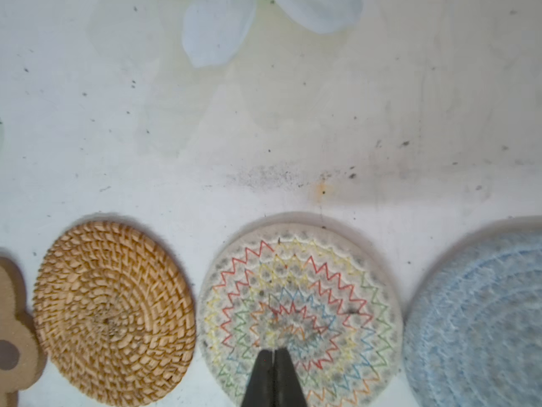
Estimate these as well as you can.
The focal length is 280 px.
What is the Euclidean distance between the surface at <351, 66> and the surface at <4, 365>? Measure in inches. about 10.6 in
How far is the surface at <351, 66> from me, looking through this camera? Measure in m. about 0.131 m
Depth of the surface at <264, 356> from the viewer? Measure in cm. about 8.7 cm
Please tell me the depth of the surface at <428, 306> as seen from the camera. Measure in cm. about 13.2 cm
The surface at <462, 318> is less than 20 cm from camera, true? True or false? true
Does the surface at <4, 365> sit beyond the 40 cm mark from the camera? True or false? false
